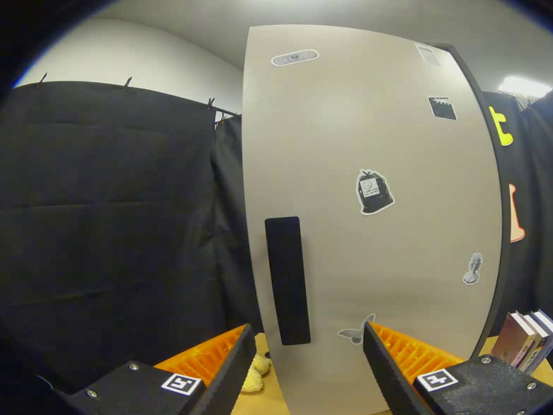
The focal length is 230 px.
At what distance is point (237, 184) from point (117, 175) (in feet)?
1.841

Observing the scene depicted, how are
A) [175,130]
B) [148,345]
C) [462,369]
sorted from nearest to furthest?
[462,369] → [148,345] → [175,130]

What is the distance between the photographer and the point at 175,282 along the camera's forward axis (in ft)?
2.881

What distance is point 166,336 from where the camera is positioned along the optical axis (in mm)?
757

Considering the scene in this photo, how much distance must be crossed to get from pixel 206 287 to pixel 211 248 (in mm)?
211

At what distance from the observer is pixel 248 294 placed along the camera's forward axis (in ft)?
3.244

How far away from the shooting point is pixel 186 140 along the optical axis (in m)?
1.041

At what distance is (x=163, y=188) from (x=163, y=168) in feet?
0.334

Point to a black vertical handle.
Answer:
(287, 280)

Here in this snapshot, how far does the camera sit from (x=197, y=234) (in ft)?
3.330

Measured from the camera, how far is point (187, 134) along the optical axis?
3.432ft

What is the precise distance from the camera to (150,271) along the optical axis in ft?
2.648

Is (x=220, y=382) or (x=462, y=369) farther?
(x=220, y=382)

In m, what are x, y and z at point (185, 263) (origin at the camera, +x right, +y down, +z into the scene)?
(-0.408, 0.269, 0.937)

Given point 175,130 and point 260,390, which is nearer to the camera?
point 260,390

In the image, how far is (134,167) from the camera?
0.820 meters

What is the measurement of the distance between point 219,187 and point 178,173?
227 millimetres

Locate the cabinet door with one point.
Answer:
[369, 220]

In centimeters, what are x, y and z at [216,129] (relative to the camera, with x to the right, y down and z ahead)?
(-34.2, -49.2, 119.5)
